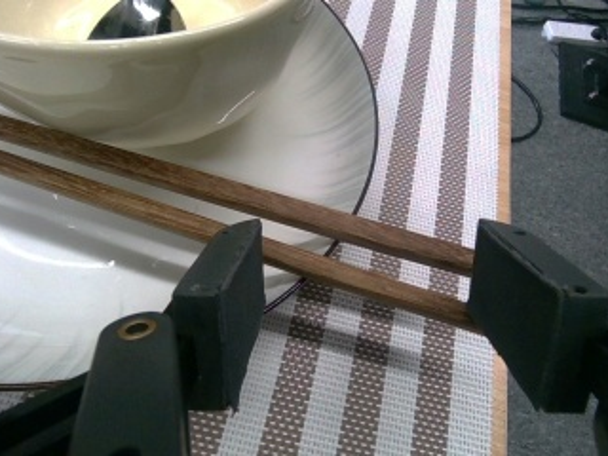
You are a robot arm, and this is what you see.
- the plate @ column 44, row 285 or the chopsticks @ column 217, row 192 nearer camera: The chopsticks.
